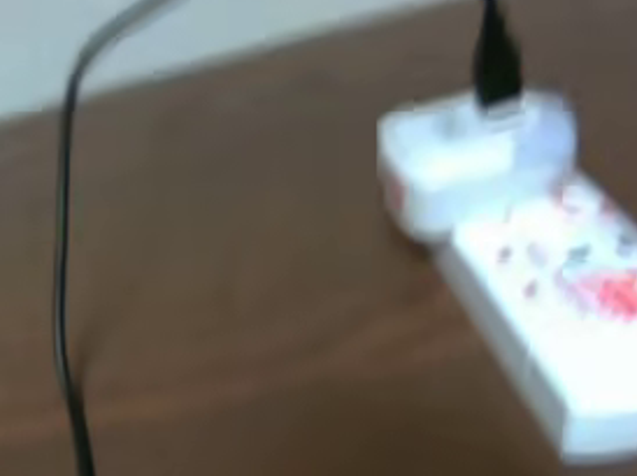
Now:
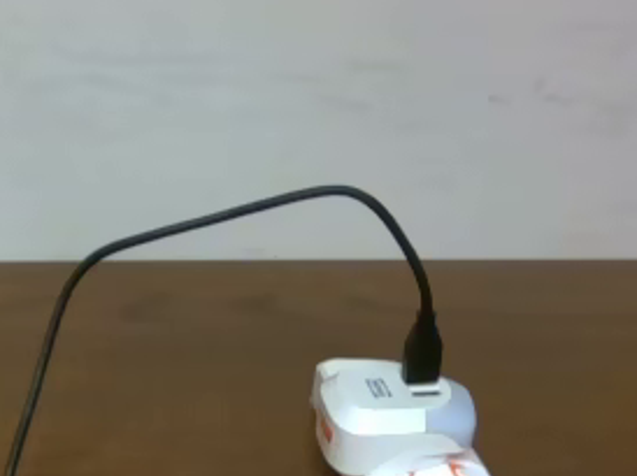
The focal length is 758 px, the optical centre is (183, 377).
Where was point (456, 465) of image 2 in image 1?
[561, 192]
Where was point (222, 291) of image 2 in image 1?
[258, 83]
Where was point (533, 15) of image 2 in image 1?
out of view
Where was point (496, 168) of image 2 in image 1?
out of view
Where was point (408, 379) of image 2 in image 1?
[482, 106]
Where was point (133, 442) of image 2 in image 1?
[188, 263]
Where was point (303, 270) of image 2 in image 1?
[346, 37]
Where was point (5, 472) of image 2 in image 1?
[58, 323]
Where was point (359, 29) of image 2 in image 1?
out of view
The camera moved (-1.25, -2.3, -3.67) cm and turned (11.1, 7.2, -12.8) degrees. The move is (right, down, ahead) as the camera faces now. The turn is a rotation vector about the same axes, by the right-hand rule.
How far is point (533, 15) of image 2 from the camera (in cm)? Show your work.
In image 1: out of view, so can't triangulate
Depth by eye ≈ 54.3 cm
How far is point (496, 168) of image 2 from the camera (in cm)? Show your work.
In image 1: out of view, so can't triangulate
Depth by eye ≈ 60.4 cm
